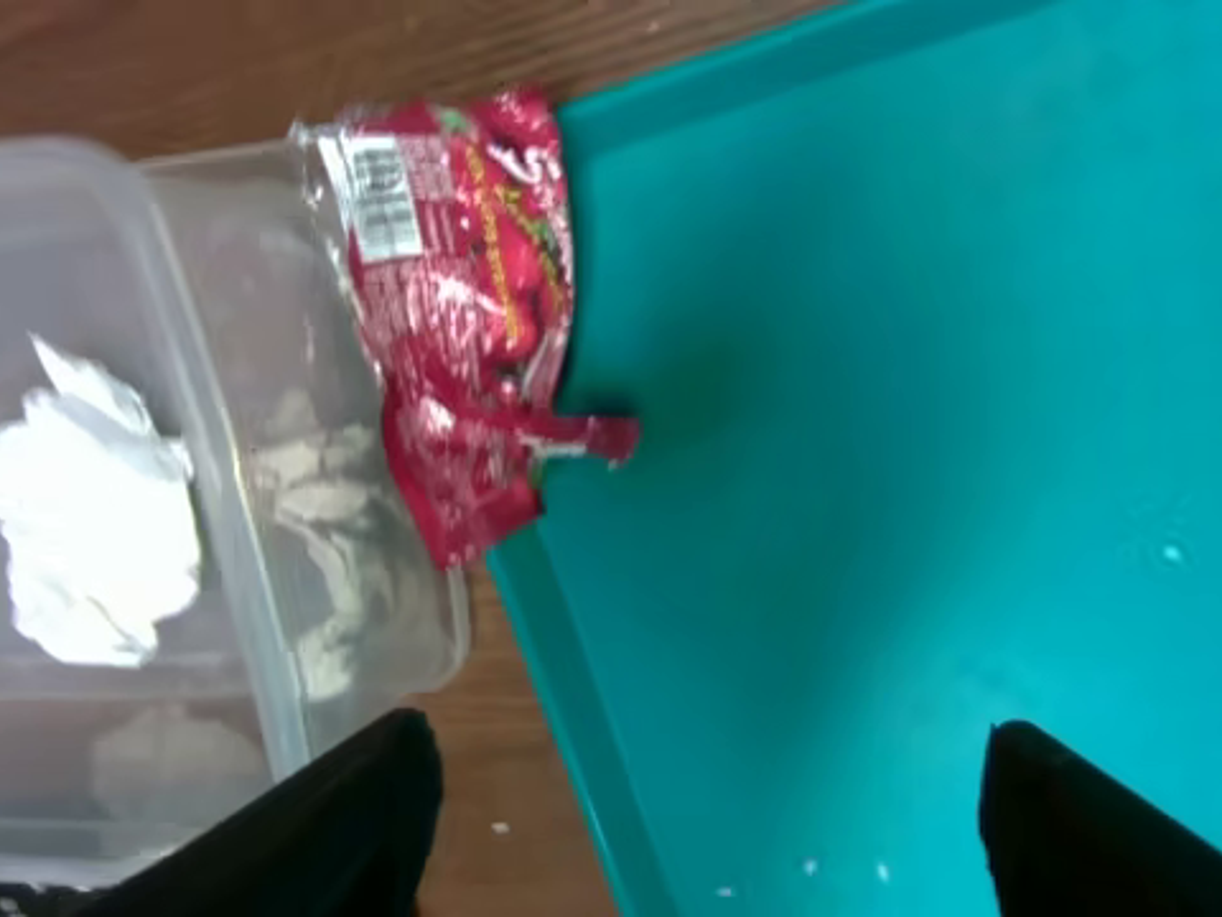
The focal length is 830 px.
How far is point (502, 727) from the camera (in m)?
0.314
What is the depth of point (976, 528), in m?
0.255
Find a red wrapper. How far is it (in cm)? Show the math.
Position in the image: (436, 179)
Edge pixels: (417, 104), (535, 515)
Size in pixels = sqrt((535 - 417)^2 + (515 - 104)^2) = 428 px
Physical size: about 11.9 cm
Depth = focal length * physical size / size in pixels = 830 * 11.9 / 428 = 23.1 cm
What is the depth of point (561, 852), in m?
0.327
